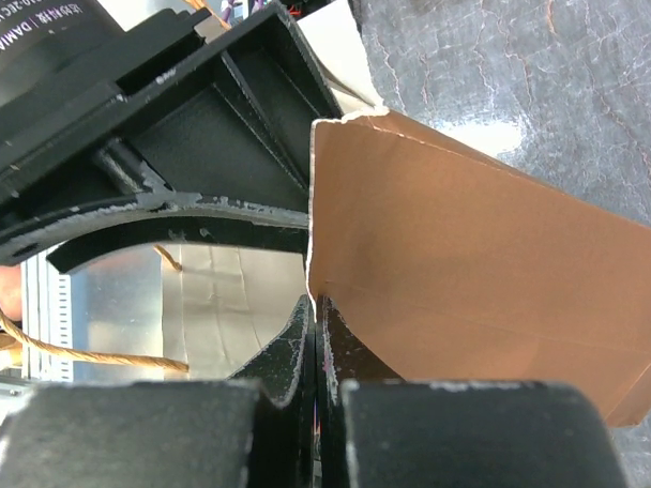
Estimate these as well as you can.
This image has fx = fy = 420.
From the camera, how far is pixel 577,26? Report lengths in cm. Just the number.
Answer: 37.6
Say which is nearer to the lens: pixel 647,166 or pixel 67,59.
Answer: pixel 67,59
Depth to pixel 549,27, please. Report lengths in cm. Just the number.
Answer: 38.4
